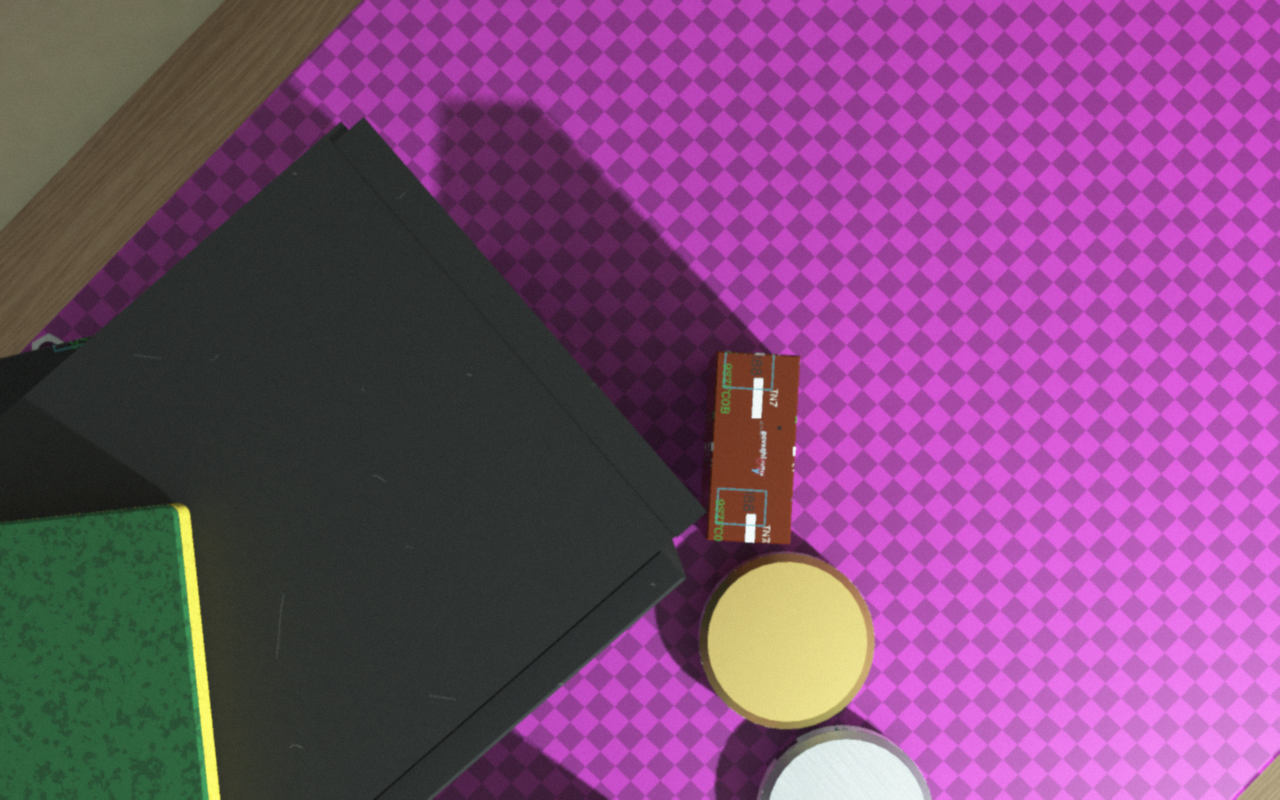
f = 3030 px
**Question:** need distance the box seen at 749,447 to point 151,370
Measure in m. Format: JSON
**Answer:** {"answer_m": 0.48}

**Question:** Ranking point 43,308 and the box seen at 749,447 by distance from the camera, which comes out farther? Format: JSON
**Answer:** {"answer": "point 43,308"}

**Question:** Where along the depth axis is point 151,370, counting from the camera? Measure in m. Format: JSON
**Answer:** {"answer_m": 0.90}

